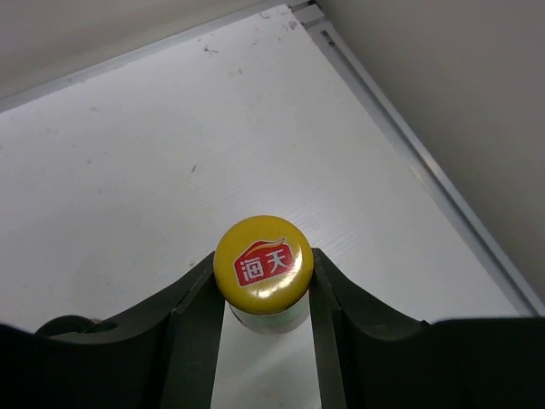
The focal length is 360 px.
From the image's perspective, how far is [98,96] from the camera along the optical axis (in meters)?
0.356

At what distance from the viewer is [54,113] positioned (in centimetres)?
34.5

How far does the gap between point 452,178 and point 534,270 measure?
0.120 m

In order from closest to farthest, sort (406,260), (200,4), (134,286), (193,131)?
1. (134,286)
2. (406,260)
3. (193,131)
4. (200,4)

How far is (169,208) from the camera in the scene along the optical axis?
0.322 meters

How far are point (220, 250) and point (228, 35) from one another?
345mm

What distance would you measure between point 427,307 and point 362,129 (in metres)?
0.185

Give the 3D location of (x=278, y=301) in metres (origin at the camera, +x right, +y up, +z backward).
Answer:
(0.002, -0.030, -0.109)

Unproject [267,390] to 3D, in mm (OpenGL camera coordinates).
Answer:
(-4, -147, -278)

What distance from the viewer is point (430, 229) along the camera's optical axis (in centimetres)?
33.7

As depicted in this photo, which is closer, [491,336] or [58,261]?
[491,336]

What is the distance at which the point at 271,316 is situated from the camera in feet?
0.373

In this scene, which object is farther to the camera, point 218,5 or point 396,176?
point 218,5

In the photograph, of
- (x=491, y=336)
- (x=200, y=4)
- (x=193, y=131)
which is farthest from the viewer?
(x=200, y=4)

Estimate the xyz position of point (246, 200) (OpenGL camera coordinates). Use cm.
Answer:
(-2.4, 0.3, -33.1)

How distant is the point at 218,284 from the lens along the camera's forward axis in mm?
116

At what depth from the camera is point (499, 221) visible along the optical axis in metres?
0.356

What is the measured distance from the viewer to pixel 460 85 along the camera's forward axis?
330mm

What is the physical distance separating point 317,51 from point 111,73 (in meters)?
0.220

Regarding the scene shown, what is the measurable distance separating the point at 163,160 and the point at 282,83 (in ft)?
0.487

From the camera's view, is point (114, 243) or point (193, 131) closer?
point (114, 243)

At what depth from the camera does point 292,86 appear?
379mm

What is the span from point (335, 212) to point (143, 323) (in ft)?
0.898
